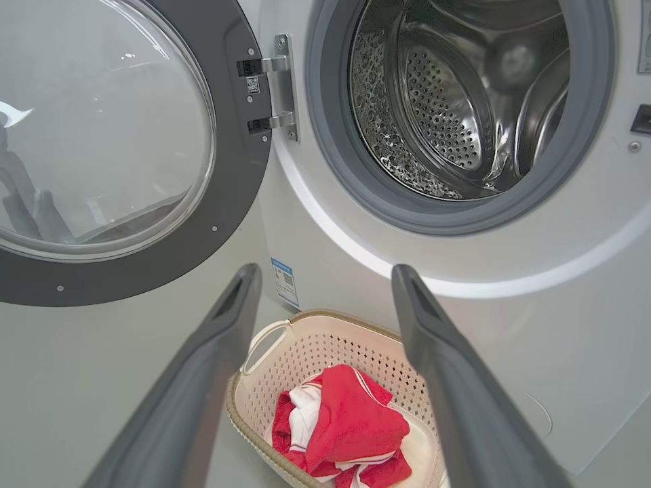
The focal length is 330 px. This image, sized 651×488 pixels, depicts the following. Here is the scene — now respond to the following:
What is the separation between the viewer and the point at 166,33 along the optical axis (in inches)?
13.37

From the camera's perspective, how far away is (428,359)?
8.2 centimetres

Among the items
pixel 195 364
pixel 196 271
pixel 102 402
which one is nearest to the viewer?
pixel 195 364

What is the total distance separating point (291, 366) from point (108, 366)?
15.43 inches

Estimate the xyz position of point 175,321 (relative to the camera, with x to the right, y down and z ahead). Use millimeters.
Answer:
(-342, 173, 734)

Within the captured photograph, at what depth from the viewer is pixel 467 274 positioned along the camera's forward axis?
415 millimetres

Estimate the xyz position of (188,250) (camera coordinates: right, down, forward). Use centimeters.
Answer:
(-19.0, 0.7, 45.5)

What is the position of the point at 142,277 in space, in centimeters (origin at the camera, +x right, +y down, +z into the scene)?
(-24.4, 4.3, 43.2)

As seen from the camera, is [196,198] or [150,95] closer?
[150,95]

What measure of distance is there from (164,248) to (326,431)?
0.311 metres

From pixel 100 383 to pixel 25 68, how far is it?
21.63 inches

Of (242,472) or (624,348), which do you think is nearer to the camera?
(624,348)

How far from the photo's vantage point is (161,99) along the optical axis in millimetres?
359

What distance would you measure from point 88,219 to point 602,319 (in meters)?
0.538

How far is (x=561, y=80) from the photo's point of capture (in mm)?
538

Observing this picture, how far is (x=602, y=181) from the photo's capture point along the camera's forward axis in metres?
0.292

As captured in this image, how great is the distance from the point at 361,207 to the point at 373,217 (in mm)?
23

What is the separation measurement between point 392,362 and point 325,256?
0.197 meters

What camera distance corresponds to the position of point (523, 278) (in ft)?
1.210

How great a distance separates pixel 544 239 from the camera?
341mm

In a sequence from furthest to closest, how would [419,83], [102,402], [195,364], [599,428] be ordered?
[419,83] > [102,402] > [599,428] > [195,364]

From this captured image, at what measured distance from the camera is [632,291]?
0.295m

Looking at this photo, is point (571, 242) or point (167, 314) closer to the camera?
point (571, 242)
